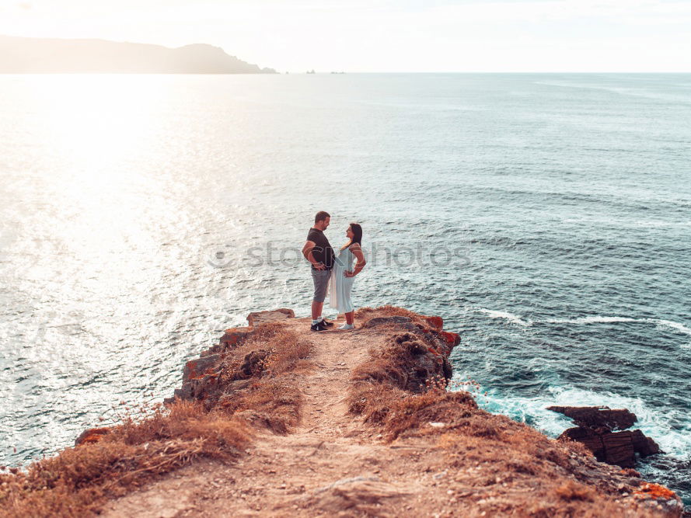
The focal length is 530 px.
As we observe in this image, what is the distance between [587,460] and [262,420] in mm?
6781

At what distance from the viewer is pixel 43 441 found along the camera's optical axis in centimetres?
2212

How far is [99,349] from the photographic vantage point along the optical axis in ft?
93.4

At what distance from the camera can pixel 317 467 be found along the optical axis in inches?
381

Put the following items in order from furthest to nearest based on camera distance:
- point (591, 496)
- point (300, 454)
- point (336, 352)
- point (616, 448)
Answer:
point (616, 448) > point (336, 352) > point (300, 454) > point (591, 496)

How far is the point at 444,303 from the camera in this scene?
32956mm

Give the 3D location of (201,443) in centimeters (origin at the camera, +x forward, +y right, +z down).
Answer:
(966, -264, 339)

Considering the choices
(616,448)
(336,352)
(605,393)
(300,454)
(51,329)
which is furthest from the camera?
(51,329)

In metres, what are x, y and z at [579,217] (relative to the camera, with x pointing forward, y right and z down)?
(48.84, 21.47, -3.78)

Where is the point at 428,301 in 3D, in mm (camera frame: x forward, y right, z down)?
(33100, 5186, 2671)

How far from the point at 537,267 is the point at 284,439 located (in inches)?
1224

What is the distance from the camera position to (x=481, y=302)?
108ft

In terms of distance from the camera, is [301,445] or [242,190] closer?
[301,445]

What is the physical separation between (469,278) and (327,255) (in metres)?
22.1

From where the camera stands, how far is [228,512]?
8196 millimetres

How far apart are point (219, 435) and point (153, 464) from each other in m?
1.27

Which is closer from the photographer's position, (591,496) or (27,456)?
(591,496)

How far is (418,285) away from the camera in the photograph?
35690mm

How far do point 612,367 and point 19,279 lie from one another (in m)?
37.3

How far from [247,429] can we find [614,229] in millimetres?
42663

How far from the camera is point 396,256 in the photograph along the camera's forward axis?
134ft

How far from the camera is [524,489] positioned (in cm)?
857

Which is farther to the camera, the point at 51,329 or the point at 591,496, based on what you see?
the point at 51,329
